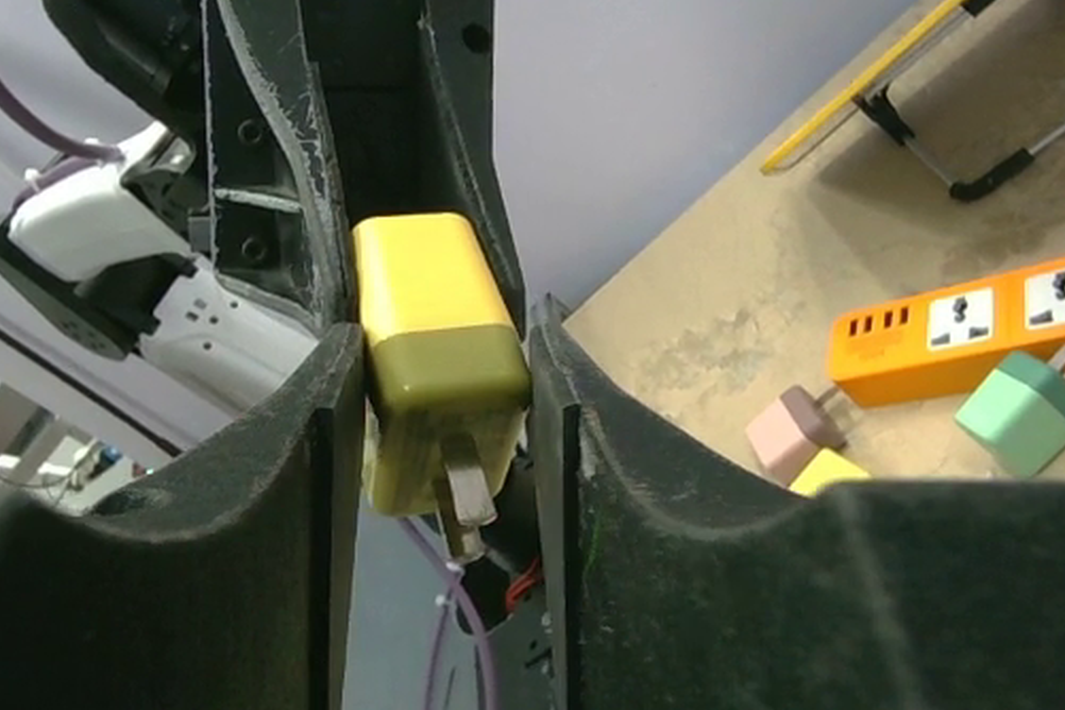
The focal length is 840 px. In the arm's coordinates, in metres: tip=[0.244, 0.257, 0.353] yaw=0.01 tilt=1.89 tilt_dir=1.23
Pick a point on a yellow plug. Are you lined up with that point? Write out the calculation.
Yellow plug: at (438, 387)
Where the gripper would land, going straight down: (449, 335)
Gap right in the picture ≈ 0.001 m
Gap up in the picture ≈ -0.020 m
Picture right, in the arm's axes = (cos(yaw), sin(yaw)) = (cos(0.01), sin(0.01)) = (1.000, 0.010)
Picture up, in the arm's axes = (-sin(yaw), cos(yaw)) = (-0.010, 1.000)
Move = gap right · picture right + gap up · picture up = 0.001 · (1.000, 0.010) + (-0.020) · (-0.010, 1.000) = (0.001, -0.020) m
Goal = tip + move = (0.244, 0.257) + (0.001, -0.020) = (0.245, 0.237) m
Distance to move = √(0.001² + (-0.020)²) = 0.02002 m
Lined up (within 0.02 m)? 0.02002 ≥ 0.02, so no
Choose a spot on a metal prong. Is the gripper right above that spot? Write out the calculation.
Metal prong: at (464, 502)
Where the gripper would land, going straight down: (449, 335)
Gap right in the picture ≈ -0.012 m
Gap up in the picture ≈ -0.022 m
Picture right, in the arm's axes = (cos(yaw), sin(yaw)) = (cos(0.01), sin(0.01)) = (1.000, 0.010)
Picture up, in the arm's axes = (-sin(yaw), cos(yaw)) = (-0.010, 1.000)
Move = gap right · picture right + gap up · picture up = -0.012 · (1.000, 0.010) + (-0.022) · (-0.010, 1.000) = (-0.012, -0.022) m
Goal = tip + move = (0.244, 0.257) + (-0.012, -0.022) = (0.232, 0.235) m
Distance to move = √((-0.012)² + (-0.022)²) = 0.025 m
Lined up (within 0.02 m)? 0.025 ≥ 0.02, so no
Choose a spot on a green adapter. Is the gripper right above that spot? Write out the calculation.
Green adapter: at (1027, 415)
Where the gripper would land, going straight down: (449, 335)
Gap right in the picture ≈ 0.072 m
Gap up in the picture ≈ 0.182 m, ignoring height (the point only appears below the landing spot because of the viewpoint)
Picture right, in the arm's axes = (cos(yaw), sin(yaw)) = (cos(0.01), sin(0.01)) = (1.000, 0.010)
Picture up, in the arm's axes = (-sin(yaw), cos(yaw)) = (-0.010, 1.000)
Move = gap right · picture right + gap up · picture up = 0.072 · (1.000, 0.010) + 0.182 · (-0.010, 1.000) = (0.070, 0.183) m
Goal = tip + move = (0.244, 0.257) + (0.070, 0.183) = (0.314, 0.440) m
Distance to move = √(0.070² + 0.183²) = 0.196 m
Lined up (within 0.02 m)? 0.196 ≥ 0.02, so no
